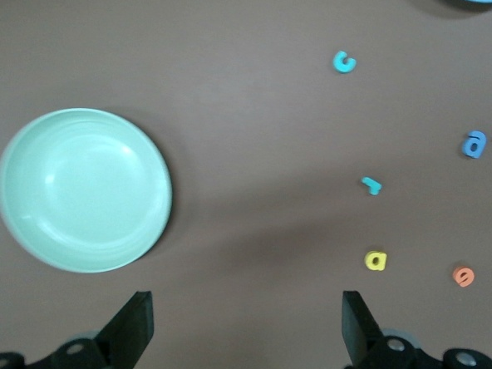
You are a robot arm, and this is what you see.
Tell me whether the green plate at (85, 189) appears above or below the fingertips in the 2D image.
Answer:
Above
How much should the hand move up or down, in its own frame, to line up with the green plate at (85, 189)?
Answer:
Up: 0.025 m
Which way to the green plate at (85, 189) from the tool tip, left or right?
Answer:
Left
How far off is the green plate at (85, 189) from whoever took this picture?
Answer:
0.395 m
